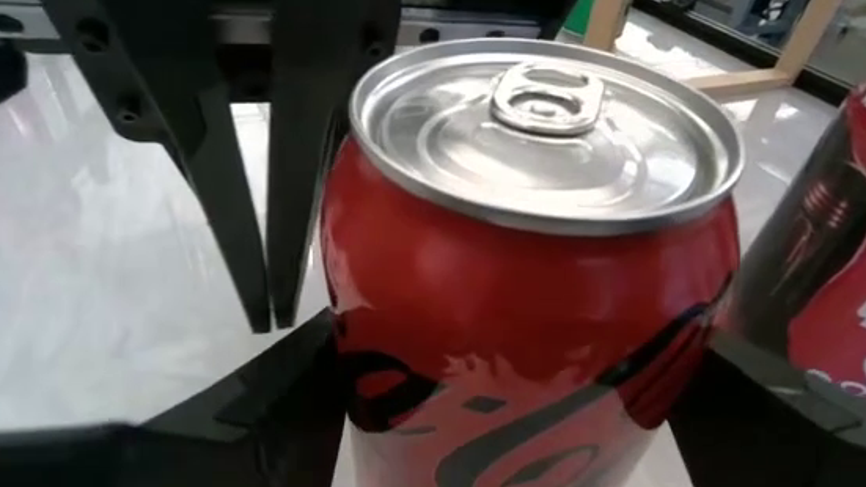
To bring the jaws onto the can at <528, 214> vertically in the wrist view, the gripper should travel 0.038 metres up.
